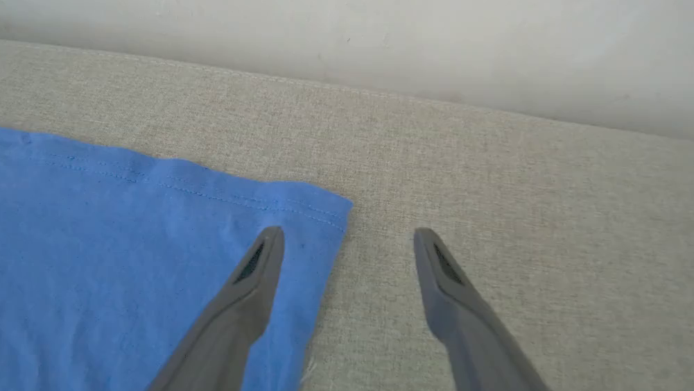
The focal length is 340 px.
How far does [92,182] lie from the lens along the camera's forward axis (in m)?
0.19

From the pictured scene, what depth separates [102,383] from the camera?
14.8 cm

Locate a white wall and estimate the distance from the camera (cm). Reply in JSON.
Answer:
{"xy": [392, 6], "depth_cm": 27.0}

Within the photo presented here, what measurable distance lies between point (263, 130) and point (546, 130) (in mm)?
186

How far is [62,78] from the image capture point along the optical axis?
221 mm

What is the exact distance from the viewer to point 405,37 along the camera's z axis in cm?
29.7

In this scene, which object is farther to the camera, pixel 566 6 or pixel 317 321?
pixel 566 6

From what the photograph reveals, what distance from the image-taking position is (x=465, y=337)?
72mm

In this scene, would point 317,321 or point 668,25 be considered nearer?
point 317,321

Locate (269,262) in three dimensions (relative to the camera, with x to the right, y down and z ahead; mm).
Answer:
(-21, 18, 92)

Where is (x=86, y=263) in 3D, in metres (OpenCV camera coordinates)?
(-0.130, 0.034, 0.168)

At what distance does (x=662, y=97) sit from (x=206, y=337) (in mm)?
425

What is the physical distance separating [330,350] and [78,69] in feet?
0.81

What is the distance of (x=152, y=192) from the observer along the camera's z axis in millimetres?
186

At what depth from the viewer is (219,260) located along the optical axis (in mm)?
173

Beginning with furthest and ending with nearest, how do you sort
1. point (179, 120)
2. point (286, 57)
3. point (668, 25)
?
point (286, 57), point (668, 25), point (179, 120)

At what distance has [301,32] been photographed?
31.0cm

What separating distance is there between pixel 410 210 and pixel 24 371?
19.9 centimetres
